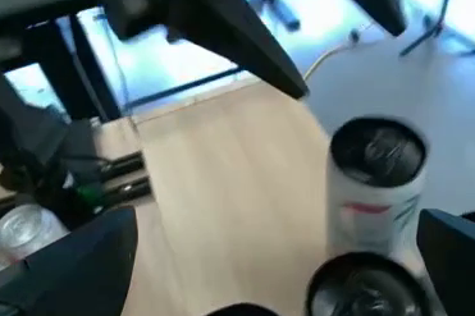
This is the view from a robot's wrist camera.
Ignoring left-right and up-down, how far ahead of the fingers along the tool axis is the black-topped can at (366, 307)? Roughly 47 mm.
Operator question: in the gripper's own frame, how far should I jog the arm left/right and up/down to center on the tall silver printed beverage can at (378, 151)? Right 62 mm and down 26 mm.
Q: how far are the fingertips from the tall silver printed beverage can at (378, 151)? Roughly 139 mm.
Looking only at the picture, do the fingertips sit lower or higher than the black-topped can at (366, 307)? Higher.
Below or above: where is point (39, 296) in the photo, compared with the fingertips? Below.
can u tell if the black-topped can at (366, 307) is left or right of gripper Right.
